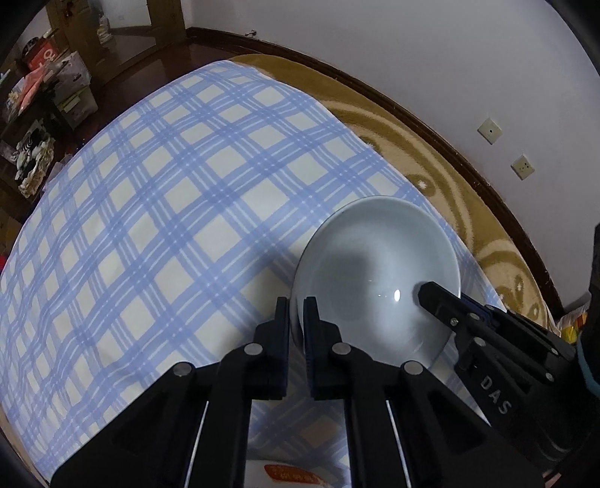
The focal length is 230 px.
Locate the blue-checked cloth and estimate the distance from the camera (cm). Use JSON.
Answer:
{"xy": [180, 225], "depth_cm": 17.9}

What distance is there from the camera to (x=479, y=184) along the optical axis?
2.522 ft

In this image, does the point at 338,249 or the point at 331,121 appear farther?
the point at 331,121

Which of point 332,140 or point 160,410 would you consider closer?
point 160,410

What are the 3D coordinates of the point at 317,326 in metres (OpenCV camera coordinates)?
(0.009, 0.035, 0.095)

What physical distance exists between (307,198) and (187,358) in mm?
165

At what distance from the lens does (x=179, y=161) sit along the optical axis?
7.76 inches

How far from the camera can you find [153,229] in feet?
0.58

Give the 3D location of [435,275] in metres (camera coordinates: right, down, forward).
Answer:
(0.095, 0.021, 0.138)

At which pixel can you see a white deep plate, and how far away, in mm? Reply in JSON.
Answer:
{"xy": [375, 270], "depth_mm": 150}

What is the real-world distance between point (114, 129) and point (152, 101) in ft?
0.21

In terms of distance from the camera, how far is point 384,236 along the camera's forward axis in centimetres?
14.3

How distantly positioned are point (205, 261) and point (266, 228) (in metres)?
0.06

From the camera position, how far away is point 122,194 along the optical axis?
0.605 ft

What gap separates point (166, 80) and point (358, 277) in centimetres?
150.9

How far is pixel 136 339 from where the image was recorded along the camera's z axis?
14.9 centimetres

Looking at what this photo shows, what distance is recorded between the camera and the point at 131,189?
0.19m

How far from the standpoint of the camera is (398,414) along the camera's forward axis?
59 mm

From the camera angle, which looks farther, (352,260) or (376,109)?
(376,109)
